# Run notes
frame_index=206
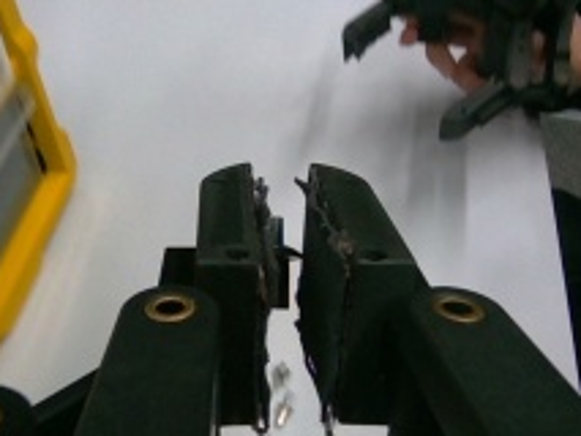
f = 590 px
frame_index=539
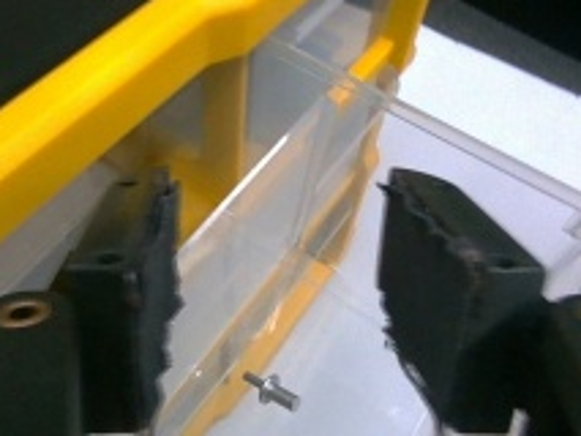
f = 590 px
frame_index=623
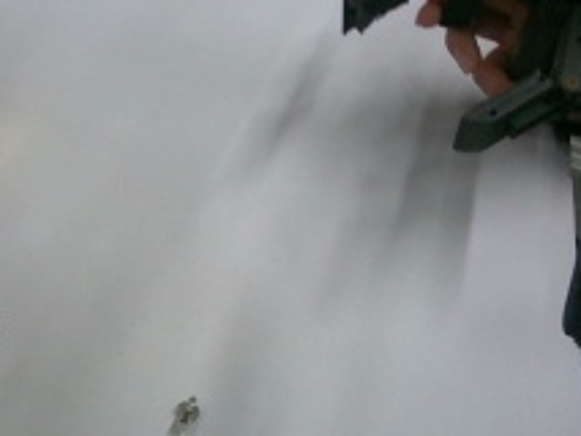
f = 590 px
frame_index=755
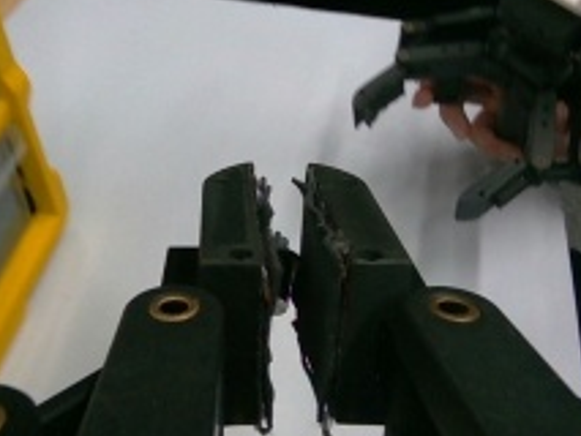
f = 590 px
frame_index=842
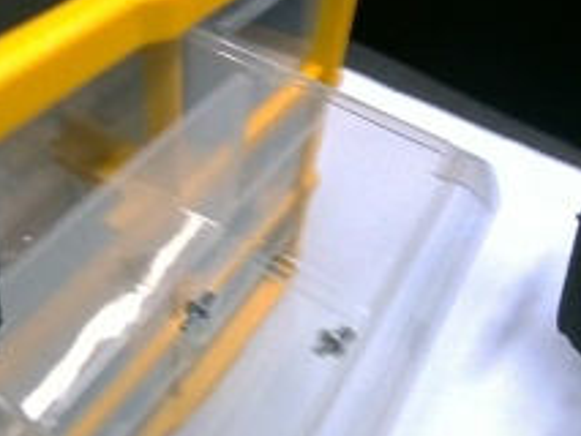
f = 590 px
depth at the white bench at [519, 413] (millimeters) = 443
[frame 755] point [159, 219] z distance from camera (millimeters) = 404
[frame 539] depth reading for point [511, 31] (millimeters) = 1518
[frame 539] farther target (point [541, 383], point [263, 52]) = point [263, 52]
